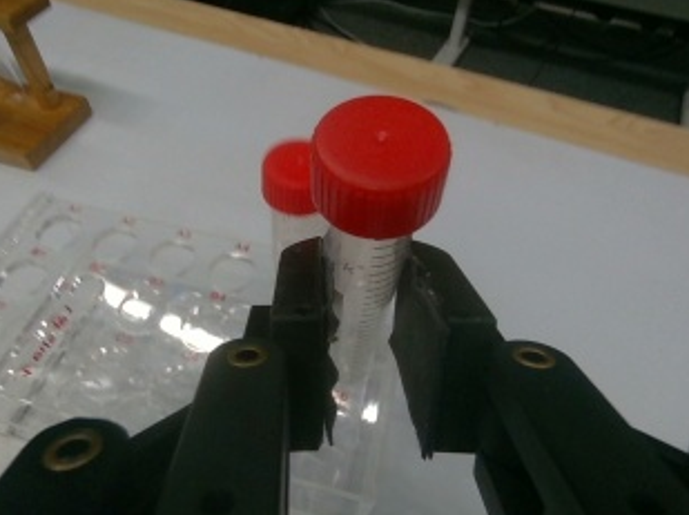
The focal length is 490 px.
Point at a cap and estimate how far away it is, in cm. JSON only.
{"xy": [382, 150], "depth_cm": 5.8}
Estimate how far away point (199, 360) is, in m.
0.16
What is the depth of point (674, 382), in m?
0.23
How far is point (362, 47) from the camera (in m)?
0.46
